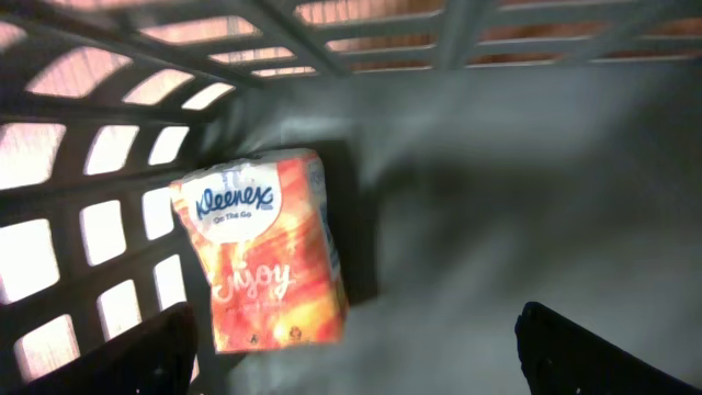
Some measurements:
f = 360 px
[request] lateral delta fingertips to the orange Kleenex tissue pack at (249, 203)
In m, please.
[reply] Left 0.036 m
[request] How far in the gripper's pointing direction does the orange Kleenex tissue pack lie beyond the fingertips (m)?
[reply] 0.041 m
